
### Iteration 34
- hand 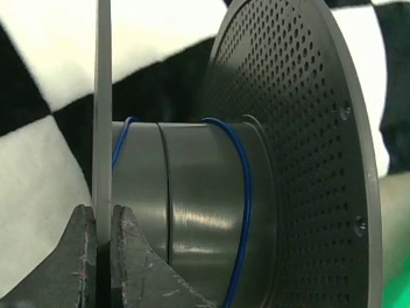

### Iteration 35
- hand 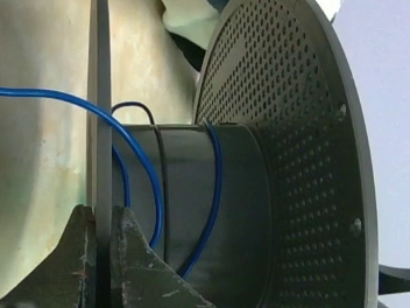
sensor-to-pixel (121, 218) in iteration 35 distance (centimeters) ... 13
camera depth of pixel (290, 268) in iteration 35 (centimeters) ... 16
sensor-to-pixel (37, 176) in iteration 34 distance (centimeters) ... 29
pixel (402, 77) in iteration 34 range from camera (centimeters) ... 47
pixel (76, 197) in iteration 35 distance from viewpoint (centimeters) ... 37
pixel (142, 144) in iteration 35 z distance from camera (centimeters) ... 18
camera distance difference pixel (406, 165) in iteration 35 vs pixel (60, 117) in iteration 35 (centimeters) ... 53
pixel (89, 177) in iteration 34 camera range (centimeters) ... 32
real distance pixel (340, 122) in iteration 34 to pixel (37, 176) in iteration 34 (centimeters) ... 20
